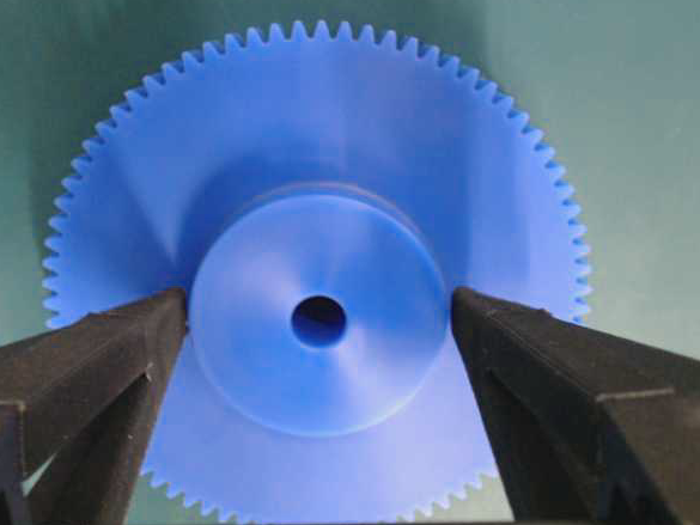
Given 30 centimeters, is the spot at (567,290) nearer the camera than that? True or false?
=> true
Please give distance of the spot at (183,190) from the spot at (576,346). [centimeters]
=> 8.9
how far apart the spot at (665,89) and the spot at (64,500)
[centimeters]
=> 15.4
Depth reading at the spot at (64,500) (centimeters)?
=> 12.6
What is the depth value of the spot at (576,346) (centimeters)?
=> 11.7
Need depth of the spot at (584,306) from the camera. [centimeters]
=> 17.5
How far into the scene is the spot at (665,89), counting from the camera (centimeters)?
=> 17.8
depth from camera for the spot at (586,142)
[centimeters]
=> 18.0
